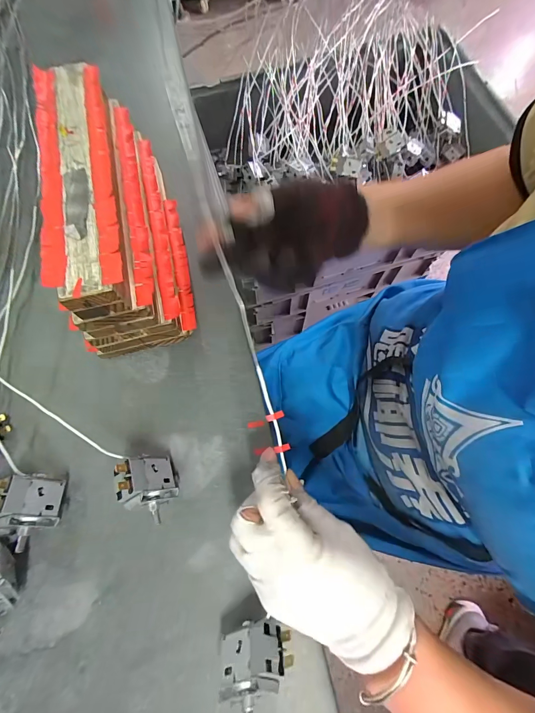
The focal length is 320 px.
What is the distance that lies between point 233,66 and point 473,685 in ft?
7.692

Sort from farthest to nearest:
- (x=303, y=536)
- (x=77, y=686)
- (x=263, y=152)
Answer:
(x=263, y=152)
(x=77, y=686)
(x=303, y=536)

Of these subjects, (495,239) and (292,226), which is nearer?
(495,239)

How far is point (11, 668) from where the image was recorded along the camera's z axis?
0.256 metres

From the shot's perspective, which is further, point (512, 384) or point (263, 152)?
point (263, 152)

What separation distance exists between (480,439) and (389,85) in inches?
30.05

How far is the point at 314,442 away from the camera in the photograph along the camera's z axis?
433mm

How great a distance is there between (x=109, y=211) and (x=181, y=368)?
15.8 cm

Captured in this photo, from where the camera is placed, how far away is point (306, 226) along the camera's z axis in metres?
0.286

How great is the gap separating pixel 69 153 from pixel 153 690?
445 mm

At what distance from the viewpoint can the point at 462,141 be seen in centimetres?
64.4

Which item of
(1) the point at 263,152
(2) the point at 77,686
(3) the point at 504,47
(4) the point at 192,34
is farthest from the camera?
(3) the point at 504,47

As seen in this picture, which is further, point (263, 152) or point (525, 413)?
point (263, 152)

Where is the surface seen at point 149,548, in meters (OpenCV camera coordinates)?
(-0.106, 0.173, 0.287)

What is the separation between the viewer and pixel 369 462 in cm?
40.0

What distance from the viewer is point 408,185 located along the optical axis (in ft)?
1.030

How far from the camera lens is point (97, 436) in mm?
308

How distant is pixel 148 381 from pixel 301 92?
0.663 meters

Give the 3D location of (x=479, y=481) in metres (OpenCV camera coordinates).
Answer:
(0.136, 0.081, 0.204)

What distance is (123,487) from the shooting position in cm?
24.9

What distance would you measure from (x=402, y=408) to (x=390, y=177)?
19.88 inches

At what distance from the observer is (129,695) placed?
25.2cm

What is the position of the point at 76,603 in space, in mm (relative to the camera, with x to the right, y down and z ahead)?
(-163, 212, 272)
